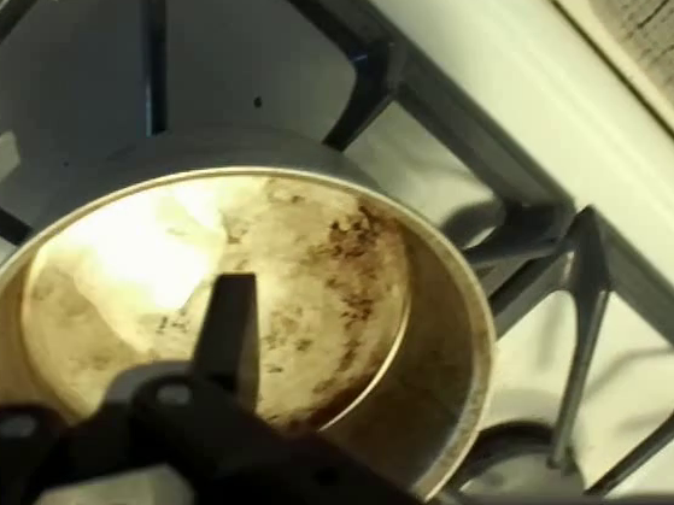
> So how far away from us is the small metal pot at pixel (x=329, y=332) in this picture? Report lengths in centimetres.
Roughly 33.1 centimetres
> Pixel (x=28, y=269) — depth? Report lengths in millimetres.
Roughly 289 millimetres
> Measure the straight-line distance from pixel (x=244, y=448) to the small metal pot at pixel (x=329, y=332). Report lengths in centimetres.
Roughly 23.1 centimetres
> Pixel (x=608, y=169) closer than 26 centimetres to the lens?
No
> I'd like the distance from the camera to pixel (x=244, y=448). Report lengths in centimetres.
Roughly 10.0 centimetres
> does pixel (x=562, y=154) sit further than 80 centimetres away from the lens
No
